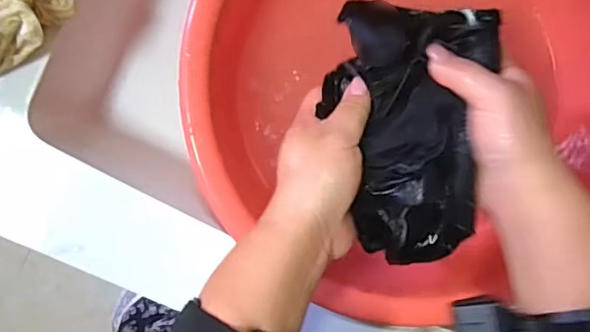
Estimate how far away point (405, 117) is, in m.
0.338
